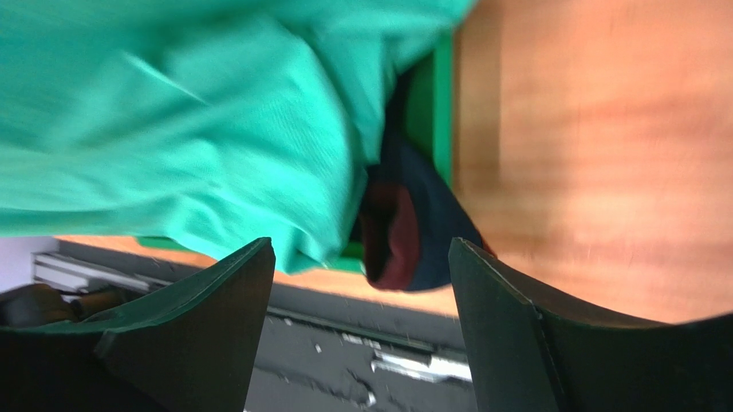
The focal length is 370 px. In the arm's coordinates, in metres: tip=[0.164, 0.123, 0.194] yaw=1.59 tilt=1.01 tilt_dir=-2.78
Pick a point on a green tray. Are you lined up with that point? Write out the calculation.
Green tray: pixel (428, 116)
Where the gripper would land if lowered straight down: (438, 237)
Gap right in the picture ≈ -0.010 m
Gap up in the picture ≈ 0.085 m
Picture right, in the arm's axes = (cos(yaw), sin(yaw)) = (cos(1.59), sin(1.59)) = (-0.019, 1.000)
Picture up, in the arm's axes = (-sin(yaw), cos(yaw)) = (-1.000, -0.019)
Move = gap right × picture right + gap up × picture up = -0.010 × (-0.019, 1.000) + 0.085 × (-1.000, -0.019) = (-0.085, -0.012) m
New position = tip + move = (0.164, 0.123) + (-0.085, -0.012) = (0.079, 0.111) m
Length of the move = √((-0.085)² + (-0.012)²) = 0.086 m
Lined up (within 0.02 m)? 0.086 ≥ 0.02, so no
